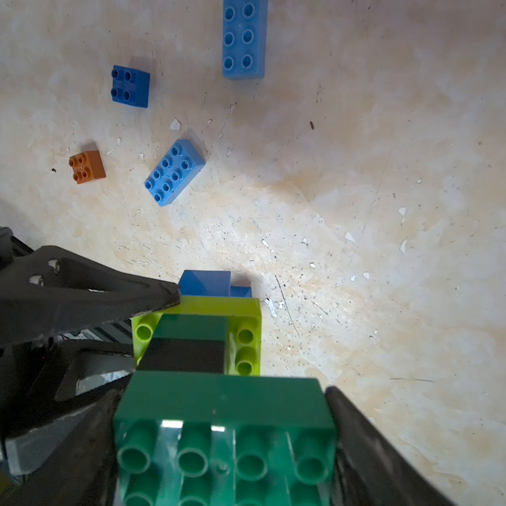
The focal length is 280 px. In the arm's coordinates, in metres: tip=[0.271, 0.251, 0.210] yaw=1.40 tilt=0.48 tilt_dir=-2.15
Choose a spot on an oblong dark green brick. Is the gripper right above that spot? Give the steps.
Oblong dark green brick: pixel (224, 438)
Where the gripper would land: (222, 406)
Error right in the image ≈ 0.006 m
Error up in the image ≈ 0.002 m
Image right, in the arm's axes = (cos(yaw), sin(yaw)) = (cos(1.40), sin(1.40)) = (0.170, 0.985)
Image up, in the arm's axes = (-sin(yaw), cos(yaw)) = (-0.985, 0.170)
Move = error right × image right + error up × image up = 0.006 × (0.170, 0.985) + 0.002 × (-0.985, 0.170) = (-0.001, 0.006) m
Goal = tip + move = (0.271, 0.251) + (-0.001, 0.006) = (0.270, 0.257) m
Length of the move = √((-0.001)² + 0.006²) = 0.006 m
Lined up (within 0.02 m)? 0.006 < 0.02, so yes
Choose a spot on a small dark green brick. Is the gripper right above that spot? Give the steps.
Small dark green brick: pixel (193, 327)
Where the gripper would land: (222, 406)
Error right in the image ≈ -0.028 m
Error up in the image ≈ 0.005 m
Image right, in the arm's axes = (cos(yaw), sin(yaw)) = (cos(1.40), sin(1.40)) = (0.170, 0.985)
Image up, in the arm's axes = (-sin(yaw), cos(yaw)) = (-0.985, 0.170)
Move = error right × image right + error up × image up = -0.028 × (0.170, 0.985) + 0.005 × (-0.985, 0.170) = (-0.010, -0.027) m
Goal = tip + move = (0.271, 0.251) + (-0.010, -0.027) = (0.261, 0.224) m
Length of the move = √((-0.010)² + (-0.027)²) = 0.029 m
Lined up (within 0.02 m)? 0.029 ≥ 0.02, so no
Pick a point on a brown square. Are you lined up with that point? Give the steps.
Brown square: pixel (86, 166)
Where the gripper would land: (222, 406)
Error right in the image ≈ -0.264 m
Error up in the image ≈ 0.064 m
Image right, in the arm's axes = (cos(yaw), sin(yaw)) = (cos(1.40), sin(1.40)) = (0.170, 0.985)
Image up, in the arm's axes = (-sin(yaw), cos(yaw)) = (-0.985, 0.170)
Move = error right × image right + error up × image up = -0.264 × (0.170, 0.985) + 0.064 × (-0.985, 0.170) = (-0.108, -0.249) m
Goal = tip + move = (0.271, 0.251) + (-0.108, -0.249) = (0.163, 0.002) m
Length of the move = √((-0.108)² + (-0.249)²) = 0.271 m
Lined up (within 0.02 m)? 0.271 ≥ 0.02, so no
